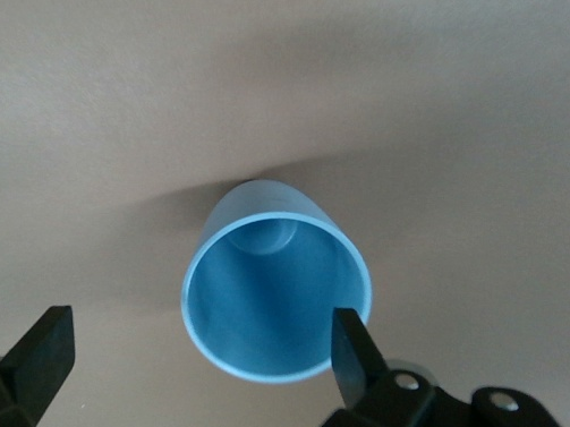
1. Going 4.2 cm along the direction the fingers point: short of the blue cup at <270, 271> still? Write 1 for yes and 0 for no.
1
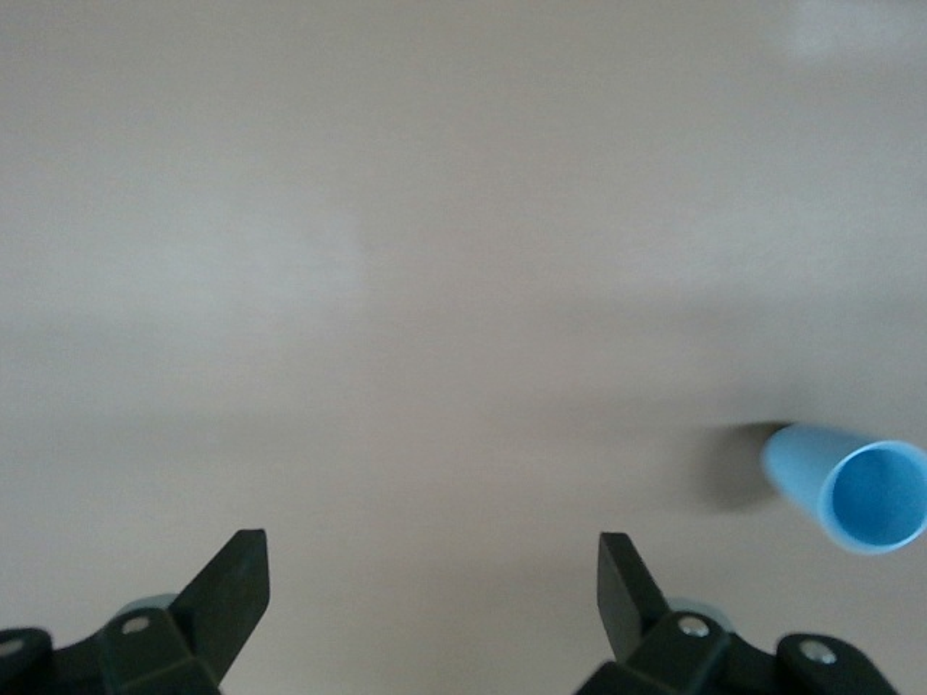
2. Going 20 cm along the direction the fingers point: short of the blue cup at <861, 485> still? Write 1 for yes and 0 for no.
1
